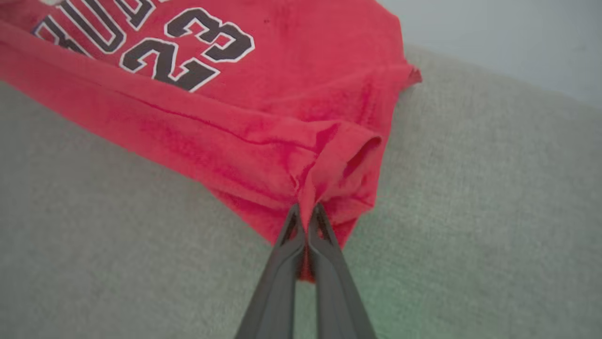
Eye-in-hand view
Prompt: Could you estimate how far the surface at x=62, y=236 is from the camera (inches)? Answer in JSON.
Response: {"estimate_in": 5.6}

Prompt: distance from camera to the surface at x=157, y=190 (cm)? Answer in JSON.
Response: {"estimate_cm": 14.9}

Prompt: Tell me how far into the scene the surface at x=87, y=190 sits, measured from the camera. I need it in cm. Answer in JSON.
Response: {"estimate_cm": 15.2}

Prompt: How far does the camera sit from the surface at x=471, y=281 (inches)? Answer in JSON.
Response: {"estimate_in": 5.0}

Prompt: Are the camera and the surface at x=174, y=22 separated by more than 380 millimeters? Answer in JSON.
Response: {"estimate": false}

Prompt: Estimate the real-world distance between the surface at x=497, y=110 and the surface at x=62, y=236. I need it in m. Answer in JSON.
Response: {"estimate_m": 0.315}

